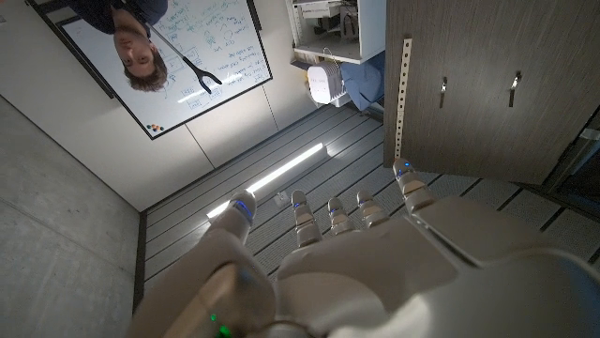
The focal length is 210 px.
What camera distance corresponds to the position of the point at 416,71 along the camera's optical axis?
48.01 inches

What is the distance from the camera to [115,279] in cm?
155.2

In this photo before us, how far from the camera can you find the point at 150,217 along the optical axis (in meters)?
2.199

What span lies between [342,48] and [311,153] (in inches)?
33.96

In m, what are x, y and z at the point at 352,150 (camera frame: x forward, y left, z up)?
(2.119, -0.530, 0.269)

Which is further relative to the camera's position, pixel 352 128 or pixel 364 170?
pixel 352 128

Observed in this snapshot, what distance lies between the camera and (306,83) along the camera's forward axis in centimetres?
253.5

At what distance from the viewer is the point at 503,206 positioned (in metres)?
1.351

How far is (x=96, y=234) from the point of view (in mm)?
1594

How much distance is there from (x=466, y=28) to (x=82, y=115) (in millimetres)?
2642

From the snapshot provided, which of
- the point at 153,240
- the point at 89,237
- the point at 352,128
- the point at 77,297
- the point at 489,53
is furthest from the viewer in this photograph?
the point at 352,128

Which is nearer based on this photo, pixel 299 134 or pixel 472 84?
pixel 472 84

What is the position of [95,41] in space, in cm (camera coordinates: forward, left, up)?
(134.6, 133.2, 81.7)

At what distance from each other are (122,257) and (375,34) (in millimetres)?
2524

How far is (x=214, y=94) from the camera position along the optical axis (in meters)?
1.849

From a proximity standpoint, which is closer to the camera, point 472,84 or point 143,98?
point 472,84

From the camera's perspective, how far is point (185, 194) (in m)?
2.301

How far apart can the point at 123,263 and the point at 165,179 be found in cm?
83.2

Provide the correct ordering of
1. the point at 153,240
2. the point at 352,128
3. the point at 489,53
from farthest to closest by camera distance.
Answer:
the point at 352,128 > the point at 153,240 > the point at 489,53

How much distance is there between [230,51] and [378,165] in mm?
1578

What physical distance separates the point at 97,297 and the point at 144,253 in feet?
1.804

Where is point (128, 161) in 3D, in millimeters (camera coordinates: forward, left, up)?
(1988, 1647, 161)

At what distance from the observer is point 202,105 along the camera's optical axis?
6.068 ft
